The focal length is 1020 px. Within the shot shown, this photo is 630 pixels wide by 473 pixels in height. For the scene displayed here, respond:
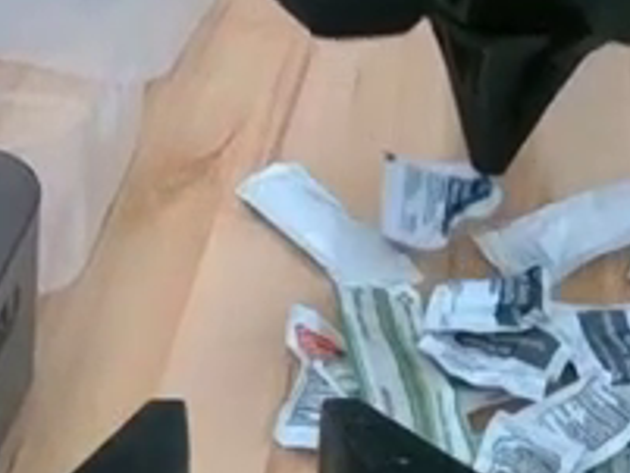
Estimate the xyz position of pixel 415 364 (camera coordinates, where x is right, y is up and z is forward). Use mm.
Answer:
(35, -47, 377)

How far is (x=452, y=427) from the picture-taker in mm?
359

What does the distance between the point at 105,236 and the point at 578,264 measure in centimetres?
19.4

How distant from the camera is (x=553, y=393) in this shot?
1.236 feet

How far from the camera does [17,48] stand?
1.655 ft

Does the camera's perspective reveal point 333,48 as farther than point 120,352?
Yes

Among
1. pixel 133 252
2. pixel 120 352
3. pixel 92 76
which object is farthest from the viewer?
pixel 92 76

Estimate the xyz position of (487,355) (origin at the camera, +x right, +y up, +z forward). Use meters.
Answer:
(0.061, -0.044, 0.385)

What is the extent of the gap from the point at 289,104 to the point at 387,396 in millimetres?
186

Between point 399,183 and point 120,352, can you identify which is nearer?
point 120,352

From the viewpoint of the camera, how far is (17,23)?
0.494 metres

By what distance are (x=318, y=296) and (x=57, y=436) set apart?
0.393ft

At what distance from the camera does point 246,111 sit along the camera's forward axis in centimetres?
49.4

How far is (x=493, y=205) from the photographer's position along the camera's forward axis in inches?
17.84

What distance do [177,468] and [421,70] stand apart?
18.11 inches

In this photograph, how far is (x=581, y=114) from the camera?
51.4 centimetres

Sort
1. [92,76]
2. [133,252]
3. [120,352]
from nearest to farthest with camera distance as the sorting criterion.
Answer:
[120,352] < [133,252] < [92,76]

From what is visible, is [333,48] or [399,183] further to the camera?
[333,48]

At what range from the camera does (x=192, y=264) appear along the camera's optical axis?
1.364ft

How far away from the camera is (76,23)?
487 millimetres

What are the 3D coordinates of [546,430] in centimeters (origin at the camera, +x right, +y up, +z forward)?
(7.9, -6.8, 36.5)

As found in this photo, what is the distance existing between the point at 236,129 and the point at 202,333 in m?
0.127

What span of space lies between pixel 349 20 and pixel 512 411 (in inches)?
5.85
